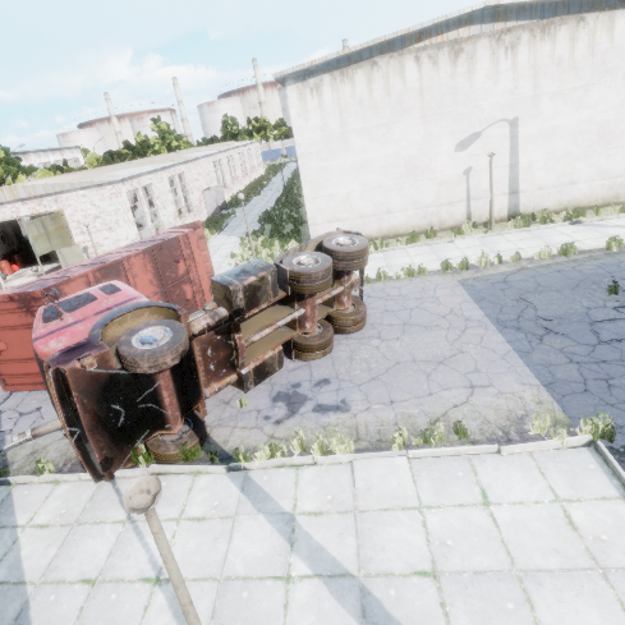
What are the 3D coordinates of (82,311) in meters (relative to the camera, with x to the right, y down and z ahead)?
(-4.81, -0.04, 8.22)

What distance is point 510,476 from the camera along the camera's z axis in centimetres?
714

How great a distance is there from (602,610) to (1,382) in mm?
14280

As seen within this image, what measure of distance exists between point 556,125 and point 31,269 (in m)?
30.5

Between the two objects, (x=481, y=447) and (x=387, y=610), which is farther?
(x=481, y=447)

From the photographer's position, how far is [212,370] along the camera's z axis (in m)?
9.31

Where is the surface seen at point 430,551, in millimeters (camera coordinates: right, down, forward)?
(1621, 3327, 6202)

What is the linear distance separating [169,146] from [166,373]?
67.4 m

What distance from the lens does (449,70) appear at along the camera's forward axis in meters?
16.8

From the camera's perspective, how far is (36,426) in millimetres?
10186

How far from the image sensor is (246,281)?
352 inches

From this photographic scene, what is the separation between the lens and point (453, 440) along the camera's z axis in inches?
314

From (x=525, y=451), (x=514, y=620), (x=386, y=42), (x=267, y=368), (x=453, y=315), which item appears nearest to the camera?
(x=514, y=620)

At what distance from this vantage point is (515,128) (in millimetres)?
17688

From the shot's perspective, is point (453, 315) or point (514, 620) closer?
point (514, 620)

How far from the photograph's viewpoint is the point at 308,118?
17646 mm

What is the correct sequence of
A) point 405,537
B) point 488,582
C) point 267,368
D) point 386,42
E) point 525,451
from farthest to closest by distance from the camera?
point 386,42, point 267,368, point 525,451, point 405,537, point 488,582

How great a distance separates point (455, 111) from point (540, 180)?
497cm

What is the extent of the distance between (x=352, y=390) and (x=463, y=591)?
14.8 feet

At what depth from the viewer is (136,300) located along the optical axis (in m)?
8.53

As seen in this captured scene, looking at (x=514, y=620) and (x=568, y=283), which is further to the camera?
(x=568, y=283)

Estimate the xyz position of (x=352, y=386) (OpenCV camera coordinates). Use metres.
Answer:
(0.89, 1.70, 9.87)

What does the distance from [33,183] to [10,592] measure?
21014 millimetres
